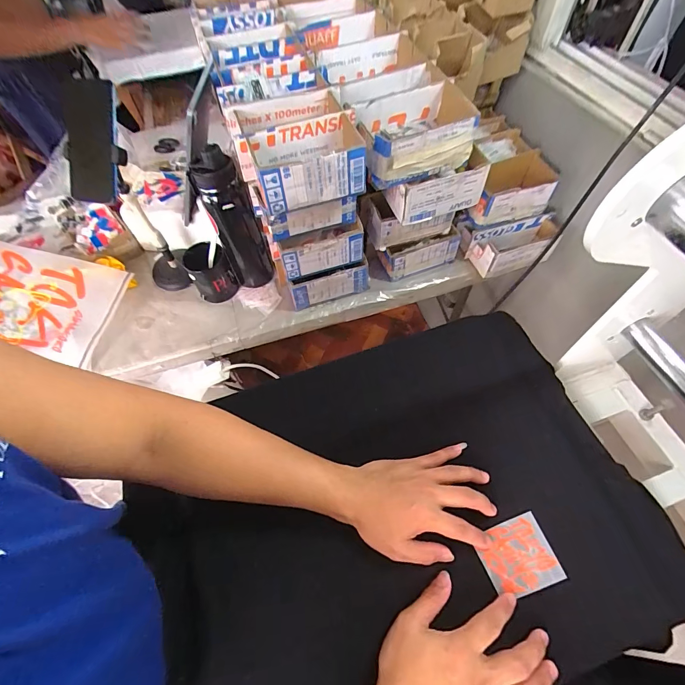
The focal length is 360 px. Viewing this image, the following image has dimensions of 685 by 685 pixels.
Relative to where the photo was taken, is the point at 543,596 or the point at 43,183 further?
the point at 43,183

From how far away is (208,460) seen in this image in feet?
1.11

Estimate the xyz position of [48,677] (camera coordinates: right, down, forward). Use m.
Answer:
(-0.166, 0.189, 0.205)

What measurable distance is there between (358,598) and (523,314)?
763mm

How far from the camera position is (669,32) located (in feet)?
2.17

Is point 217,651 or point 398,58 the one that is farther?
point 398,58

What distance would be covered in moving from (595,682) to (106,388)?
61.3 centimetres

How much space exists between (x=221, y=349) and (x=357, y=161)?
1.418ft

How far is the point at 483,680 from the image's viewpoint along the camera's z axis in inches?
12.33

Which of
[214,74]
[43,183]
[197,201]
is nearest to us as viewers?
[214,74]

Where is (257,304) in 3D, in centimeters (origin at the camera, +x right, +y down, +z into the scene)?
(-17.6, -7.9, 75.5)

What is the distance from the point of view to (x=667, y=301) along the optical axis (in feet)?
1.52

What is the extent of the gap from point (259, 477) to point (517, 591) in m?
0.29

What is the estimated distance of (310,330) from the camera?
0.76m

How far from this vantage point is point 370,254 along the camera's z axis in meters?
0.79

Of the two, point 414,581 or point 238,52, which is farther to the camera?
point 238,52

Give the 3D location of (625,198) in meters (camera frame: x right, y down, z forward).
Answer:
(0.187, -0.095, 0.240)

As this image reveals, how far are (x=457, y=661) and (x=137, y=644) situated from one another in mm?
276

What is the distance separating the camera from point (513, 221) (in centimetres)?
73.4

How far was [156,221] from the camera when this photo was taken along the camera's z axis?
77.8cm

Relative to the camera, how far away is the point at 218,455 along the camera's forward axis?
1.128 ft

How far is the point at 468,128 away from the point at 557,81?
32.0 centimetres

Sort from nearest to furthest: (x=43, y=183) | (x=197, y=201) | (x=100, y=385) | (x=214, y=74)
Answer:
1. (x=100, y=385)
2. (x=214, y=74)
3. (x=197, y=201)
4. (x=43, y=183)
